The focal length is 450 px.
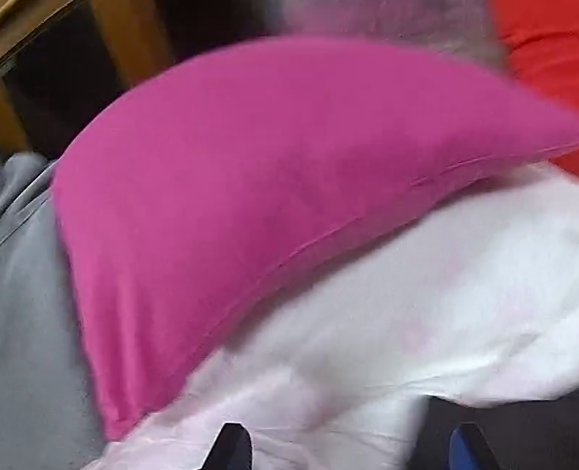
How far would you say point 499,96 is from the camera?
28.6 centimetres

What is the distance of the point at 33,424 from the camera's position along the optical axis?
31.9 centimetres

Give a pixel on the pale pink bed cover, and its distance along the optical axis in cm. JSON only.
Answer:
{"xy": [492, 286], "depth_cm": 30.0}

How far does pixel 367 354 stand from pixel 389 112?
0.175 metres

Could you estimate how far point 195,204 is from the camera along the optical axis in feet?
0.797

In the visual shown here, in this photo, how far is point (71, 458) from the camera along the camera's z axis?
12.31 inches

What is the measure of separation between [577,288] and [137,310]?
318 millimetres

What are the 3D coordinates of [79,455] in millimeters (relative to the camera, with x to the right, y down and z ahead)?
(-187, 176, 315)

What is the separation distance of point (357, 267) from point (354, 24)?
1.733ft

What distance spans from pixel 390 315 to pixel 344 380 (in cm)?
6.0

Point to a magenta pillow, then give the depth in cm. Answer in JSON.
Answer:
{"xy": [261, 200], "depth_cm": 24.0}

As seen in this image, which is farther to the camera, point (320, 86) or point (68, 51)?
point (68, 51)

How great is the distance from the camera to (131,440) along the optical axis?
32.7 cm

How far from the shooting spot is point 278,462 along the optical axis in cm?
26.1

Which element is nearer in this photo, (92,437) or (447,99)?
(447,99)

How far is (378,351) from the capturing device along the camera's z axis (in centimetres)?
31.6

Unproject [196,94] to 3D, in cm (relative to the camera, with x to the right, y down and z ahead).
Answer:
(-7.1, -10.6, 31.6)

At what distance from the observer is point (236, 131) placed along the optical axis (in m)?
0.267

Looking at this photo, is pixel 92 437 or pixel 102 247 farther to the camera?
pixel 92 437
